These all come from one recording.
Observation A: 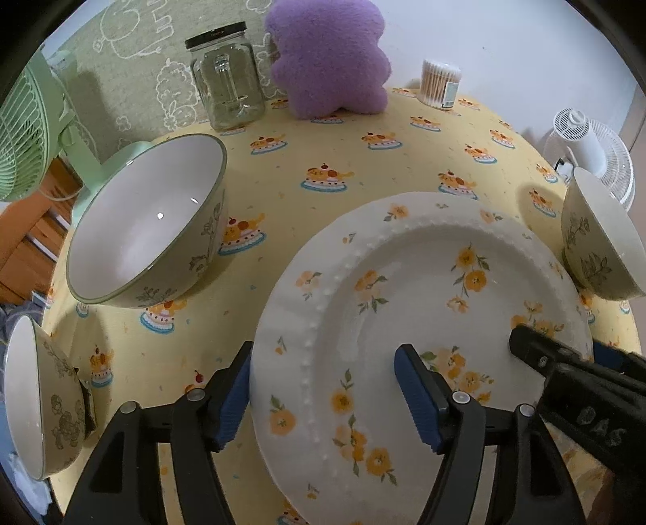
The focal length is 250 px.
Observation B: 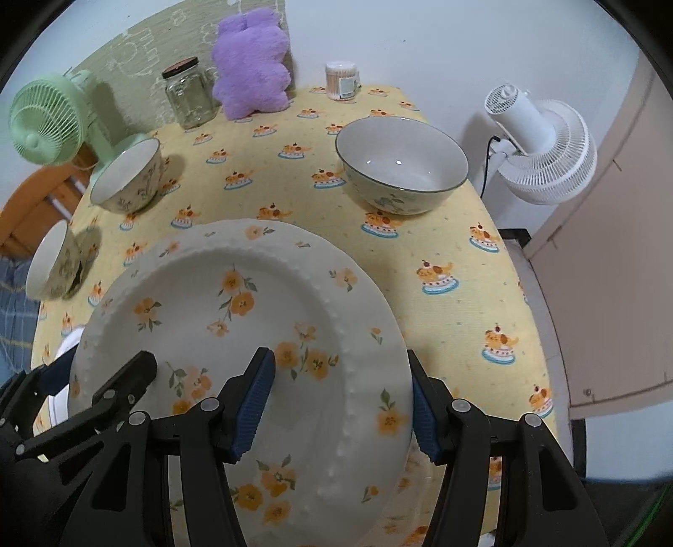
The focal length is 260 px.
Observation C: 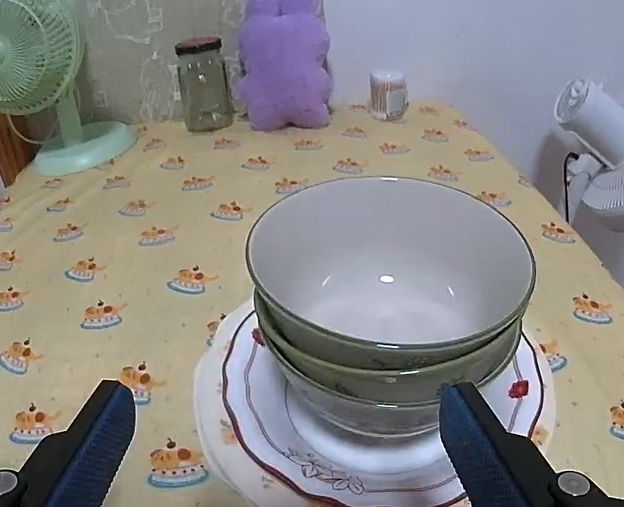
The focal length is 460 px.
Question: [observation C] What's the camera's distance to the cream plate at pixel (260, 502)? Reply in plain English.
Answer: Along the camera's viewing axis, the cream plate at pixel (260, 502) is 19.1 centimeters out.

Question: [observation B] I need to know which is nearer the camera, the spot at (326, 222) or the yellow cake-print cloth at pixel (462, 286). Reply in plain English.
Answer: Of the two, the spot at (326, 222) and the yellow cake-print cloth at pixel (462, 286), the one nearest the camera is the yellow cake-print cloth at pixel (462, 286).

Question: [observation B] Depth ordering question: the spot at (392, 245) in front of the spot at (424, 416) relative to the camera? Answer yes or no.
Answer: no

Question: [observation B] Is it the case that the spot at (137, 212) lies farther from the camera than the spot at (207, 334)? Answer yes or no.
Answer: yes

